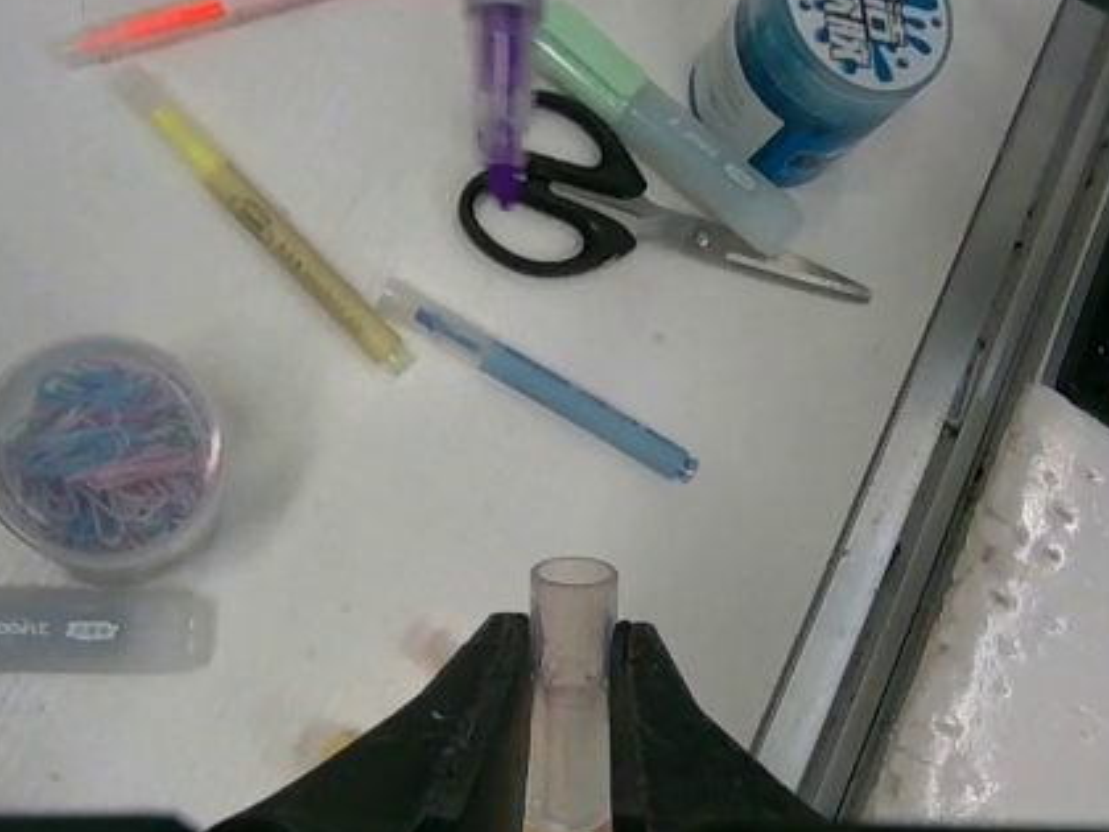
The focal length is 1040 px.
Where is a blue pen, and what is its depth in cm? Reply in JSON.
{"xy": [550, 381], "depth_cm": 33.7}
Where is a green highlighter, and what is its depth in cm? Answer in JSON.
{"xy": [656, 125], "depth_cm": 35.3}
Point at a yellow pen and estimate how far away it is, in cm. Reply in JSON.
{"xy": [275, 231], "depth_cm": 31.5}
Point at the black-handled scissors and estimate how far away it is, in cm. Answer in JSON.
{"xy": [563, 204], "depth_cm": 34.5}
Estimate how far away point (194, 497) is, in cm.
26.5
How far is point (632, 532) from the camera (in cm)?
35.1
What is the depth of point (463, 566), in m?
0.331
